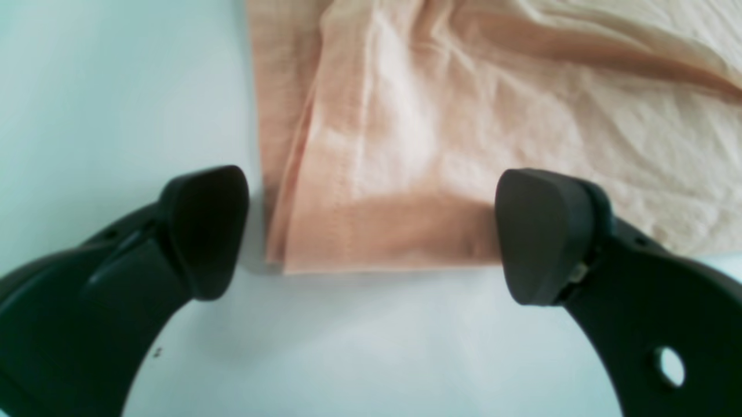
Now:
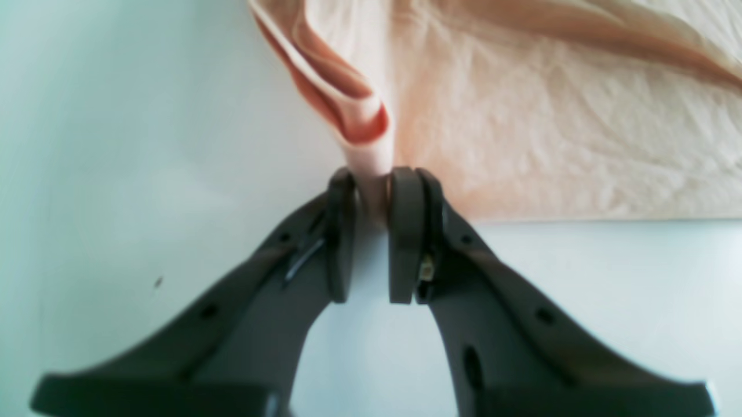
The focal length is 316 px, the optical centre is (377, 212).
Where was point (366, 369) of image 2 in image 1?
out of view
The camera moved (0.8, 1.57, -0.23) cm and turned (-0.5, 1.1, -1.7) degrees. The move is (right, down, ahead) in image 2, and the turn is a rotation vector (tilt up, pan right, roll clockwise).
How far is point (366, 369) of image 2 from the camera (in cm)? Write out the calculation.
Same point in image 1: out of view, so can't triangulate
Depth ≈ 10.8 cm
